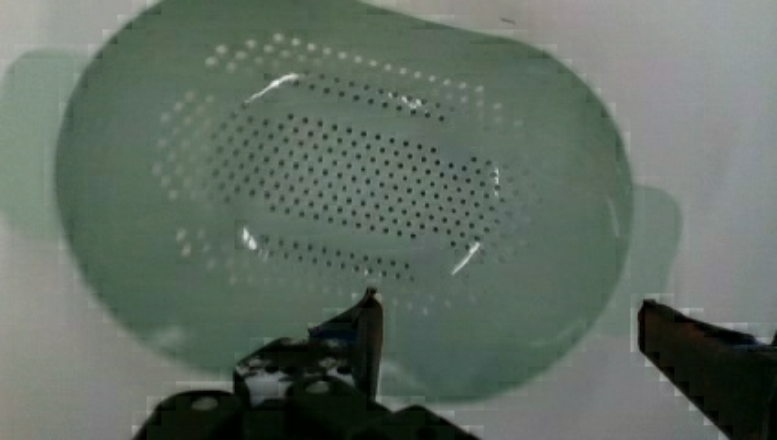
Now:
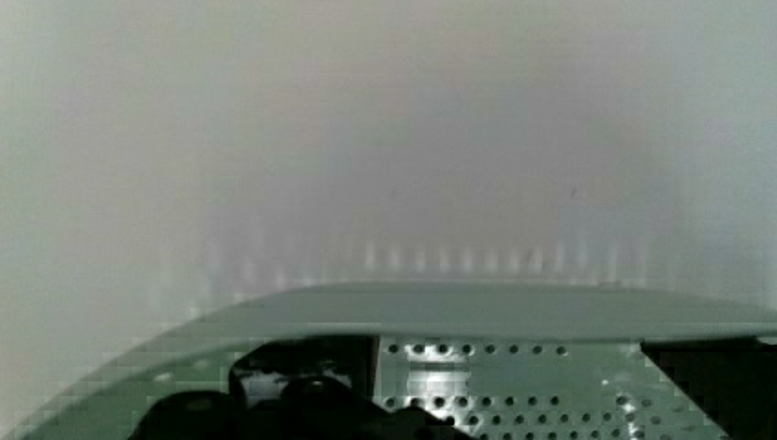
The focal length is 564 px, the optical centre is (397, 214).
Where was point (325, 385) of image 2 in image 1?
on the gripper
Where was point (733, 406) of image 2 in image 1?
on the gripper
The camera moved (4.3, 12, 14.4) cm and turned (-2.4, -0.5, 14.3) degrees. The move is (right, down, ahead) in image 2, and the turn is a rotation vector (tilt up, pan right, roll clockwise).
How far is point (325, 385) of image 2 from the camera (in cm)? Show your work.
In image 1: it moves with the camera, so can't triangulate
Estimated depth ~ 10.1 cm
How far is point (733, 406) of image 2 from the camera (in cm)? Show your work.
In image 1: it moves with the camera, so can't triangulate
Estimated depth ~ 12.8 cm
